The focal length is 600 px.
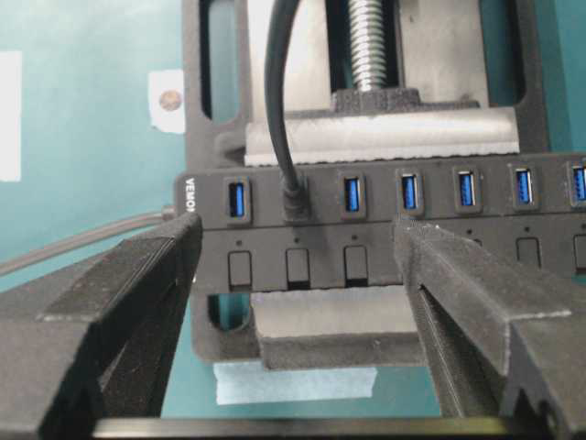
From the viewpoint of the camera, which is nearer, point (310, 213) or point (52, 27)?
point (310, 213)

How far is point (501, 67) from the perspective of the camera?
0.905 ft

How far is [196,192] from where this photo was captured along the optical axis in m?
0.212

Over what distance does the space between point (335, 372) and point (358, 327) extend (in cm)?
5.8

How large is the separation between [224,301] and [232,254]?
5.9cm

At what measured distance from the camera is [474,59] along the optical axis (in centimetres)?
24.5

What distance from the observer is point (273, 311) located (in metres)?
0.208

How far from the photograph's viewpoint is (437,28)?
24.7 cm

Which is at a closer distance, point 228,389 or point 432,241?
point 432,241

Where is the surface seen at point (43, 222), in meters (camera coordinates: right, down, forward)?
(-0.111, -0.002, 0.267)

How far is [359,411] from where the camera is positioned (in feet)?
0.842

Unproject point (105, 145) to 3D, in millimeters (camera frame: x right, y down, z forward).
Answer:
(-84, -37, 271)

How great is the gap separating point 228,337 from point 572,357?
18.4cm

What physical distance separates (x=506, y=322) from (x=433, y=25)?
0.620 ft

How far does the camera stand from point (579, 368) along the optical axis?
0.077m

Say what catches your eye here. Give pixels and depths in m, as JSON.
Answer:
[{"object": "long black fixed hub", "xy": [385, 229], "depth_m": 0.210}, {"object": "small black USB plug", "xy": [296, 206], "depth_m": 0.199}]

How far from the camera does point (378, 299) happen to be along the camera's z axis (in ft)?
0.682

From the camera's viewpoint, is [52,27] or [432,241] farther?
[52,27]
